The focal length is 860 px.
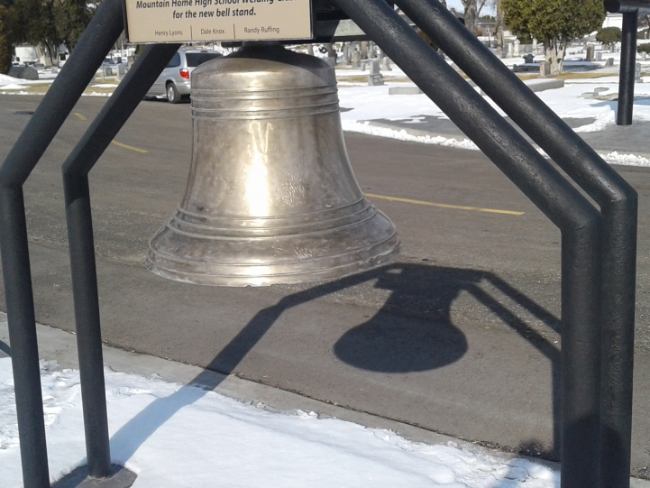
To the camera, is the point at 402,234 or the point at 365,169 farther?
the point at 365,169

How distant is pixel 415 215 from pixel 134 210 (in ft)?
10.4

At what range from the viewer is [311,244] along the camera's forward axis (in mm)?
2406

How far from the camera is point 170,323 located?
601cm

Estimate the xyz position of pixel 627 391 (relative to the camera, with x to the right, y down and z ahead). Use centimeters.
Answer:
(73, 35, 205)

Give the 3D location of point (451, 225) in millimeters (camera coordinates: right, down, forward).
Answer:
(1255, -188, 8529)

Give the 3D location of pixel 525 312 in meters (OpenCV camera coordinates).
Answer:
(1.37, 0.47, 5.87)

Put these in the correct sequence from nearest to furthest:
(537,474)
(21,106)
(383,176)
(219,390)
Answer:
1. (537,474)
2. (219,390)
3. (383,176)
4. (21,106)

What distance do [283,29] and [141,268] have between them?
18.5 feet

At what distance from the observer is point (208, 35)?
7.17 ft

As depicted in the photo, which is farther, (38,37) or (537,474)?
(38,37)

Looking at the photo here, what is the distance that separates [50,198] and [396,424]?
752 centimetres

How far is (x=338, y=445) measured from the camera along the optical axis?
156 inches

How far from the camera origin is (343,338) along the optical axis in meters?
5.53

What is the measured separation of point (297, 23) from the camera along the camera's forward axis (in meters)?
2.05

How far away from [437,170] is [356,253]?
966cm

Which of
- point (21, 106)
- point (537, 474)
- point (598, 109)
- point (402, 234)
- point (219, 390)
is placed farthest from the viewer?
point (21, 106)

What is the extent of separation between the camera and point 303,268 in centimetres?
233

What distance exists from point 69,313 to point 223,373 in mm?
1867

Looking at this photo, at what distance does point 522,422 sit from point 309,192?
2.22m

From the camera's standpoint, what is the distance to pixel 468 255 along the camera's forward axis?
24.1ft

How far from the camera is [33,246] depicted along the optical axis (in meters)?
8.32

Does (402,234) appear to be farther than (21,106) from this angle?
No
